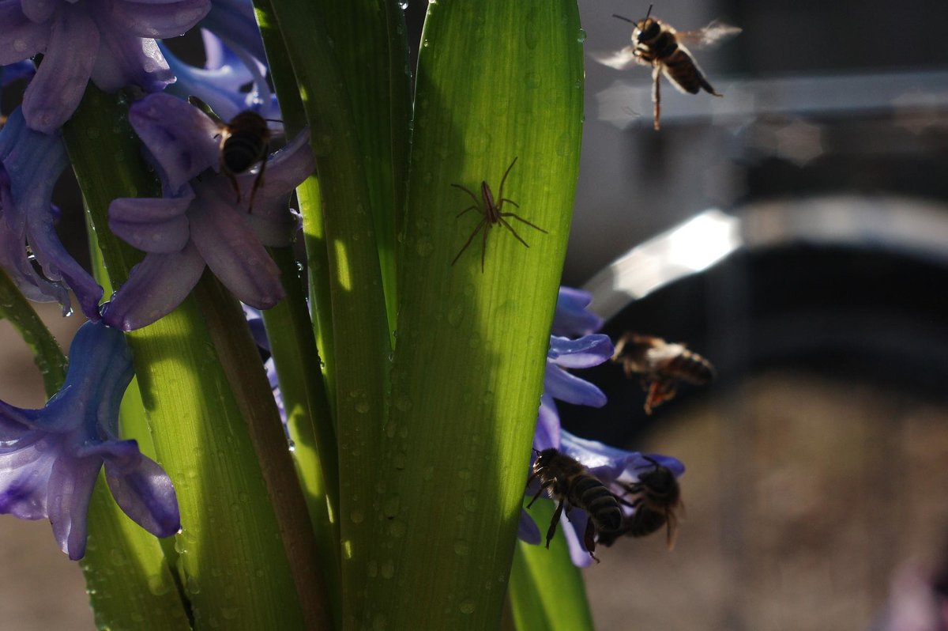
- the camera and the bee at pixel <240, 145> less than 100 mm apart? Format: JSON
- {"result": false}
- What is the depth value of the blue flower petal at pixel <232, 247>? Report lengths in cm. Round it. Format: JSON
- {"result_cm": 18}
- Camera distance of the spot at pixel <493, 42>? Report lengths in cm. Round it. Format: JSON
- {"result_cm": 19}
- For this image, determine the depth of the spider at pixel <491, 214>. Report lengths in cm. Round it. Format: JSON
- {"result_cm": 19}
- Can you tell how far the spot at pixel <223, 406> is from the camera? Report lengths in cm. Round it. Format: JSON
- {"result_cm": 20}
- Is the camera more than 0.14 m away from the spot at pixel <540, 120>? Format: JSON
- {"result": true}
